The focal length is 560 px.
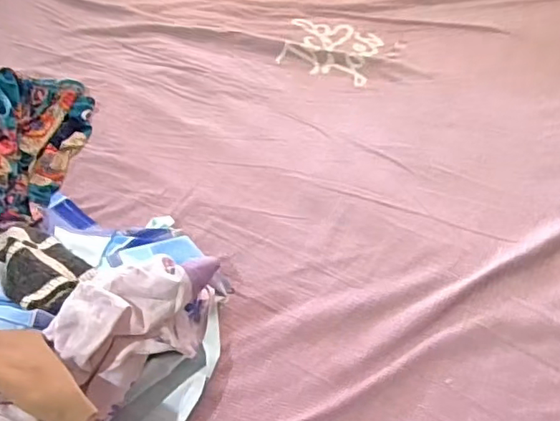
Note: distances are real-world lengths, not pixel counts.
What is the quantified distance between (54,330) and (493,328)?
467 mm

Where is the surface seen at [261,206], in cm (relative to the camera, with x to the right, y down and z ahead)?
(-2.9, -0.2, 75.7)

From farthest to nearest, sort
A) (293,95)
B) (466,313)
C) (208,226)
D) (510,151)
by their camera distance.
(293,95) → (510,151) → (208,226) → (466,313)

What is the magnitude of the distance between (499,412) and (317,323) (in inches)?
7.85

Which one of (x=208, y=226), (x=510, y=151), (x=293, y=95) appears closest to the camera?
(x=208, y=226)

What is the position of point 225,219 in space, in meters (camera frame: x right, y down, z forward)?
(-0.074, 0.013, 0.740)

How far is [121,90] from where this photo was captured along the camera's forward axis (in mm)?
911

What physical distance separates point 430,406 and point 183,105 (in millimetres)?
579

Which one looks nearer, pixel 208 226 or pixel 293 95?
pixel 208 226

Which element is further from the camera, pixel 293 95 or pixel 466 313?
pixel 293 95

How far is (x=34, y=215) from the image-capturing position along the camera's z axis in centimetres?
70.3

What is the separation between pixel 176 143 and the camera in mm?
839

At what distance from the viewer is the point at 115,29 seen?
42.03 inches

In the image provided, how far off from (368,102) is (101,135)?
16.16 inches

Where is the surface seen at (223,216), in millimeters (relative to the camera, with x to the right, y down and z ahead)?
(-77, 10, 742)

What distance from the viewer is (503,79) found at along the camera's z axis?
38.38 inches

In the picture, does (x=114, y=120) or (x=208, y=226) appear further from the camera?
(x=114, y=120)

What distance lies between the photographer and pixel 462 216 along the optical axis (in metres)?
0.748

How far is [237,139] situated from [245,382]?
399mm

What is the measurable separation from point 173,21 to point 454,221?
651 mm

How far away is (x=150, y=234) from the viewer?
668mm

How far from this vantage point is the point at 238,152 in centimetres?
82.9

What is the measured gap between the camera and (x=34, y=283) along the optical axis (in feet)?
1.765
